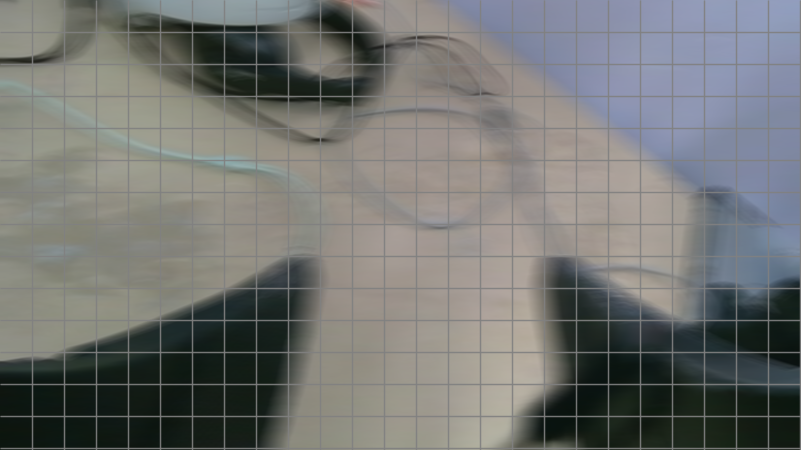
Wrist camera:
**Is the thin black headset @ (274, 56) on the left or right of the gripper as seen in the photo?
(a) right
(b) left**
b

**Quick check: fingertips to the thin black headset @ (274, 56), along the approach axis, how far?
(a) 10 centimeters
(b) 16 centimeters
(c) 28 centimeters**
c

